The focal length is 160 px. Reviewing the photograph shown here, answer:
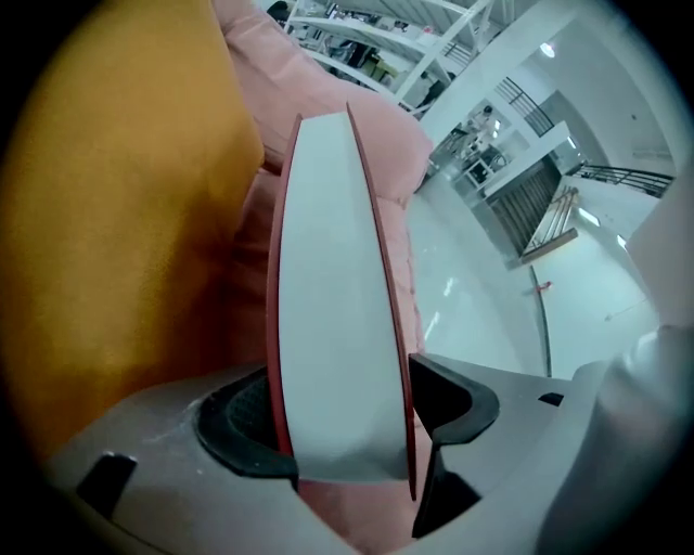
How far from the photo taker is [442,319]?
106.3cm

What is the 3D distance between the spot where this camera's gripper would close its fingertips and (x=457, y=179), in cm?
306.4

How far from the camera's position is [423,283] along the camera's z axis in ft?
3.53

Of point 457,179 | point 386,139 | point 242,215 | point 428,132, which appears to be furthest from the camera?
point 457,179

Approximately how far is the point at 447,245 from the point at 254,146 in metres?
1.60

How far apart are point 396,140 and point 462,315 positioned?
1.40 metres

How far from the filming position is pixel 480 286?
1446mm

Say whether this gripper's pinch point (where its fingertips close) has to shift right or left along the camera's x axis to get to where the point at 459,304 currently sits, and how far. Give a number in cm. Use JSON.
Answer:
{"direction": "right", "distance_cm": 89.2}

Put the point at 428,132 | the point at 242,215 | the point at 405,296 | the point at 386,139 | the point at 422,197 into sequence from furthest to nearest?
the point at 422,197, the point at 428,132, the point at 405,296, the point at 386,139, the point at 242,215

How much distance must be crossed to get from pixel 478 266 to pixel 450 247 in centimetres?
46.6

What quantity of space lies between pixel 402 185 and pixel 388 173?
44mm

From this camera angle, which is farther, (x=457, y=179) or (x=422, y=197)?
(x=457, y=179)

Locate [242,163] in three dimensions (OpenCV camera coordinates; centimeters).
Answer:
(-11.5, -12.2, 13.7)

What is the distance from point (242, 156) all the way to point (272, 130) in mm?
67

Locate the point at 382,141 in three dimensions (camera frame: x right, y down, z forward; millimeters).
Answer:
(49, -205, 206)

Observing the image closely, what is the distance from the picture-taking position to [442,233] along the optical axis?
1.42 m

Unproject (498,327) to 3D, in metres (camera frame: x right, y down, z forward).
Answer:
(1.663, 0.576, 1.427)

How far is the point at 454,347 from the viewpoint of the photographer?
1.05 metres

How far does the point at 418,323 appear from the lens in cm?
28.9

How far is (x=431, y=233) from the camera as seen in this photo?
4.343 ft

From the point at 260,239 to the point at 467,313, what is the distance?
157.5cm

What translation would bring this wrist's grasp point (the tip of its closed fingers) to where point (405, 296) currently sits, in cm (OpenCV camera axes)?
(9.0, -1.8, 17.1)

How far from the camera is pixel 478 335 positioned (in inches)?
48.14

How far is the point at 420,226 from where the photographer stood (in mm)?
1294

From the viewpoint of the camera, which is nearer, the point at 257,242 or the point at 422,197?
the point at 257,242
